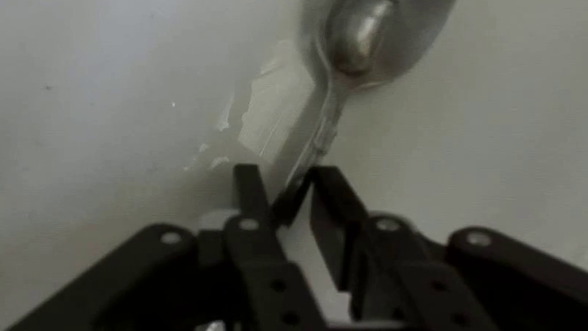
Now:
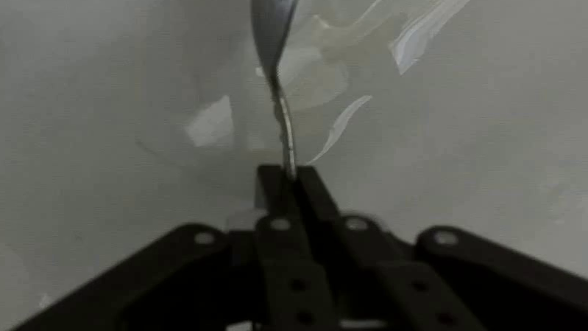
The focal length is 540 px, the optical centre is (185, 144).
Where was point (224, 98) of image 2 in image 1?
hidden
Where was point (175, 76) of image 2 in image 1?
hidden
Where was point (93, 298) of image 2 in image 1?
on the gripper
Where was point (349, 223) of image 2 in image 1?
on the gripper
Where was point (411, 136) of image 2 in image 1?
hidden
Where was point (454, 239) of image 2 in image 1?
on the gripper
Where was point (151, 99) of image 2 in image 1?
out of view
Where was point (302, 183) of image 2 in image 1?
on the gripper
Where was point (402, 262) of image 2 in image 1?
on the gripper
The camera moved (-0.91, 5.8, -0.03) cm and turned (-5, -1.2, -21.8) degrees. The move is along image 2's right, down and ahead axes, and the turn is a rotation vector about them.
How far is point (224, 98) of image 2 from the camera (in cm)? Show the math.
In image 1: hidden, so can't triangulate
Estimated depth ≈ 17.8 cm
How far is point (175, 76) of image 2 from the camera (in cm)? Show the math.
In image 1: hidden, so can't triangulate
Estimated depth ≈ 17.4 cm
